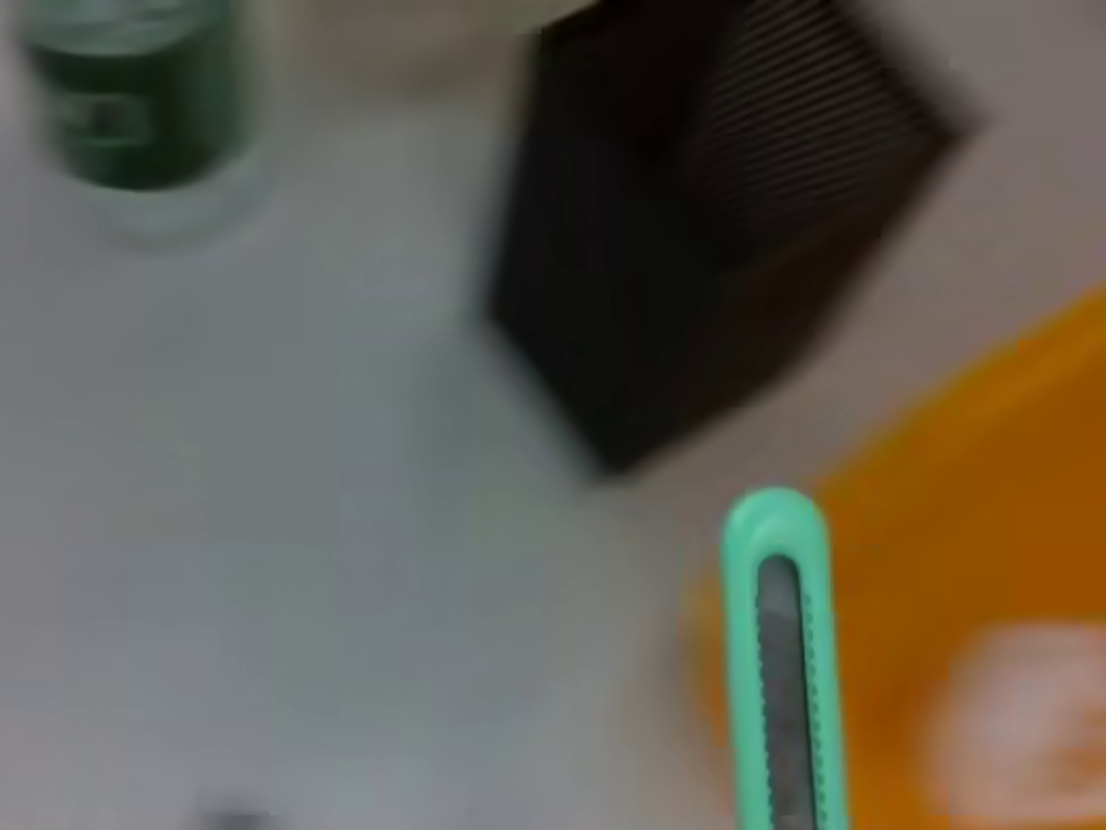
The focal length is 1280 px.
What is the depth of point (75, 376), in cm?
36.2
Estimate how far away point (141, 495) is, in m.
0.350
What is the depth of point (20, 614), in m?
0.335
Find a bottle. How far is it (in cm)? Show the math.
Location: (145, 94)
Opposite edges: (44, 122), (256, 115)
Span in pixels = sqrt((256 - 44)^2 + (122 - 115)^2) = 212 px
True span ≈ 5.8 cm
Depth = focal length * true span / span in pixels = 1280 * 5.8 / 212 = 35.0 cm
